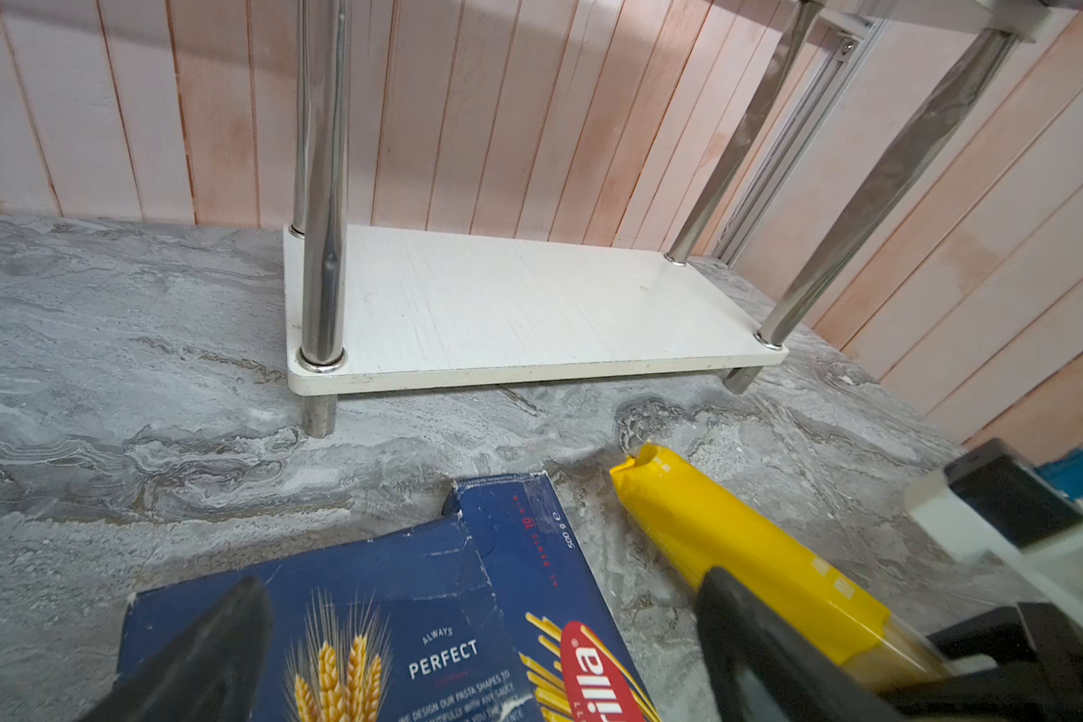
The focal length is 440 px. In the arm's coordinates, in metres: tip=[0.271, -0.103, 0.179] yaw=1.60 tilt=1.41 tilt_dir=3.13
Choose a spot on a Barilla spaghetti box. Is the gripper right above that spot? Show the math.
Barilla spaghetti box: pixel (574, 663)
Spot straight below the gripper: below the picture
Offset right in the picture ≈ 0.074 m
Offset up in the picture ≈ 0.036 m
Picture right, in the arm's axes = (cos(yaw), sin(yaw)) = (cos(1.60), sin(1.60)) = (-0.029, 1.000)
Picture up, in the arm's axes = (-sin(yaw), cos(yaw)) = (-1.000, -0.029)
Move = offset right × picture right + offset up × picture up = 0.074 × (-0.029, 1.000) + 0.036 × (-1.000, -0.029) = (-0.038, 0.073) m
New position = tip + move = (0.271, -0.103) + (-0.038, 0.073) = (0.233, -0.030) m
Distance to move = √((-0.038)² + 0.073²) = 0.082 m
Lined up (within 0.02 m)? 0.082 ≥ 0.02, so no
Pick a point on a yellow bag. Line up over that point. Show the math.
Yellow bag: pixel (700, 524)
Spot straight below the gripper: below the picture
Offset right in the picture ≈ 0.163 m
Offset up in the picture ≈ 0.107 m
Picture right, in the arm's axes = (cos(yaw), sin(yaw)) = (cos(1.60), sin(1.60)) = (-0.029, 1.000)
Picture up, in the arm's axes = (-sin(yaw), cos(yaw)) = (-1.000, -0.029)
Move = offset right × picture right + offset up × picture up = 0.163 × (-0.029, 1.000) + 0.107 × (-1.000, -0.029) = (-0.112, 0.160) m
New position = tip + move = (0.271, -0.103) + (-0.112, 0.160) = (0.159, 0.057) m
Distance to move = √((-0.112)² + 0.160²) = 0.195 m
Lined up already (within 0.02 m)? 0.195 ≥ 0.02, so no
